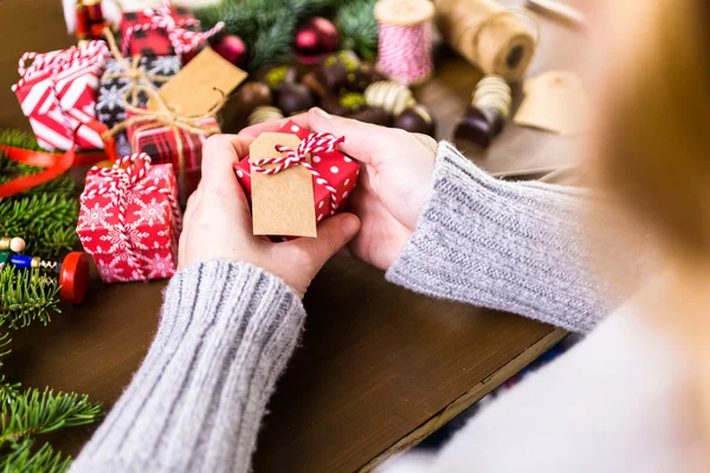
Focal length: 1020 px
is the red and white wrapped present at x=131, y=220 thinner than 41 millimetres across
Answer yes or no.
no
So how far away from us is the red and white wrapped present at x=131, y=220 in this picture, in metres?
about 0.682 metres
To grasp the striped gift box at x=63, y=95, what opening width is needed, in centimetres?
about 7.6 centimetres
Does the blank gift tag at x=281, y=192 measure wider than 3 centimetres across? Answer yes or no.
yes
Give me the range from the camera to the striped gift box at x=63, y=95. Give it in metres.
about 0.767 metres
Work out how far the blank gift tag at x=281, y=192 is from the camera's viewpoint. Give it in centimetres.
about 67.2 centimetres
